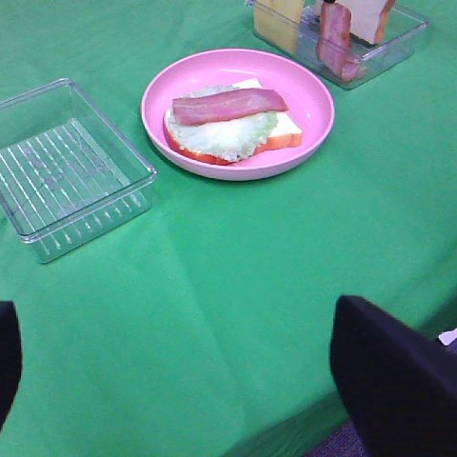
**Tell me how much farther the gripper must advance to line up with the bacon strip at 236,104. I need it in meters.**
about 0.422 m

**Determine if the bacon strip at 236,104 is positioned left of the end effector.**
no

